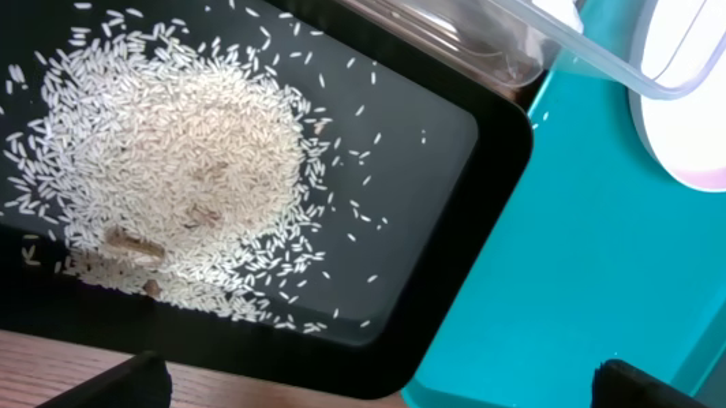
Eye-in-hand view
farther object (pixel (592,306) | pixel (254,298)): pixel (592,306)
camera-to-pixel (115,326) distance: 22.7 cm
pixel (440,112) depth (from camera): 25.7 cm
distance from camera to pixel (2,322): 20.2 cm
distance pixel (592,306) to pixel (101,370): 34.0 cm
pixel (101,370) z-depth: 25.7 cm
